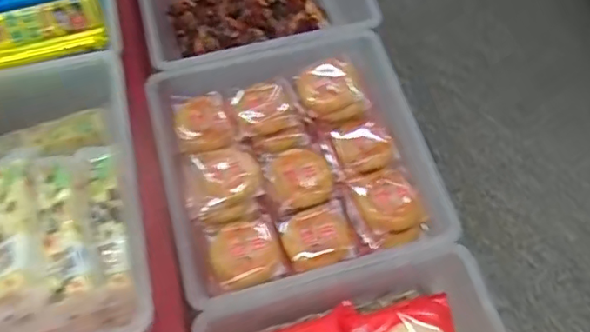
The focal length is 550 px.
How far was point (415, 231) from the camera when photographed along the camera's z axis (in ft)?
2.137

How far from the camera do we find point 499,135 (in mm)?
1672

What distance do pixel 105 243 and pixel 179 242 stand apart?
136 mm

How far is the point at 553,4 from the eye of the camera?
6.177 feet

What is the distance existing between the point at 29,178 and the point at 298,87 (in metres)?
0.343

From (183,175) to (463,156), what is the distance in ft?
3.701

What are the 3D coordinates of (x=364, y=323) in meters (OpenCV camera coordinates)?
(0.074, 0.169, 0.592)

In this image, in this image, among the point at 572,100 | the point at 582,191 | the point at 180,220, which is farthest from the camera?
the point at 572,100

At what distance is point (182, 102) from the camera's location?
0.699 metres

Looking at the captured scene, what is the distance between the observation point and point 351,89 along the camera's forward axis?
681mm

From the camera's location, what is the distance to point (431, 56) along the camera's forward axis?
203.3cm

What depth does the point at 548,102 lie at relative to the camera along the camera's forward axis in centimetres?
179.7

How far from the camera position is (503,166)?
5.309 feet

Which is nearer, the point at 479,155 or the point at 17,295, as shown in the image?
the point at 17,295

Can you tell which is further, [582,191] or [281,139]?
[582,191]

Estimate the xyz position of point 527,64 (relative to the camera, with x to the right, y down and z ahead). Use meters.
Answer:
(0.777, -0.339, 1.850)

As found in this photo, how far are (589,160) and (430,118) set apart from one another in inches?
20.21

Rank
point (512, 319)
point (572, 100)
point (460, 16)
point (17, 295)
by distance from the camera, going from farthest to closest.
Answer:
1. point (460, 16)
2. point (572, 100)
3. point (512, 319)
4. point (17, 295)

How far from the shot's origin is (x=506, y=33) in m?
1.901

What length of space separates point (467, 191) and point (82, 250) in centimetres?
129.4

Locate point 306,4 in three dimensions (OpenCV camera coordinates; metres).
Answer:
(0.018, -0.253, 0.868)

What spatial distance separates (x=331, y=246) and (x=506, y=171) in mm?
1141

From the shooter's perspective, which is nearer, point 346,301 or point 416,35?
point 346,301
